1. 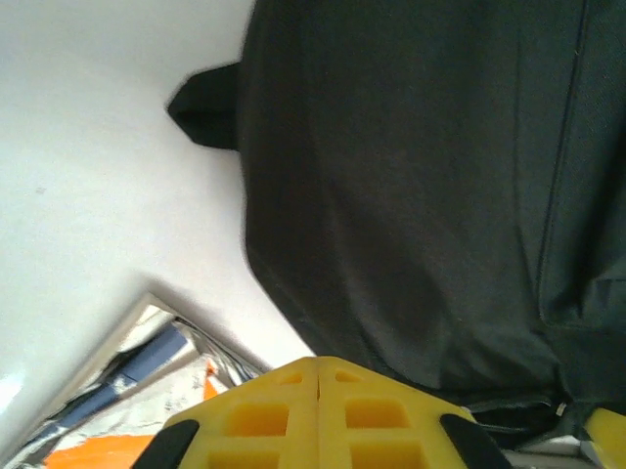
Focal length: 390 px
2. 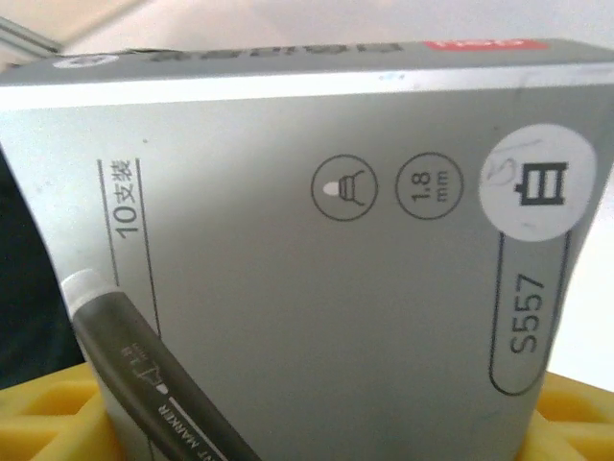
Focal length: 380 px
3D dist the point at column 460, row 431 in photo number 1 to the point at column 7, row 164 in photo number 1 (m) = 0.22
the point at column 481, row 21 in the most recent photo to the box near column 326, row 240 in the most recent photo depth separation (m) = 0.24
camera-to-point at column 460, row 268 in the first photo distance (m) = 0.19
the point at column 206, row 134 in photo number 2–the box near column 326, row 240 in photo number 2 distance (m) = 0.02
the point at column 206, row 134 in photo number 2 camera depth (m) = 0.05
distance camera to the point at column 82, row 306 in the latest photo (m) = 0.05
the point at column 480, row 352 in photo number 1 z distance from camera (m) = 0.21
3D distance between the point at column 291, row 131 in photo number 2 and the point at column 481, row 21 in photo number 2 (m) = 0.32
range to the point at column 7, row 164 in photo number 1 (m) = 0.18
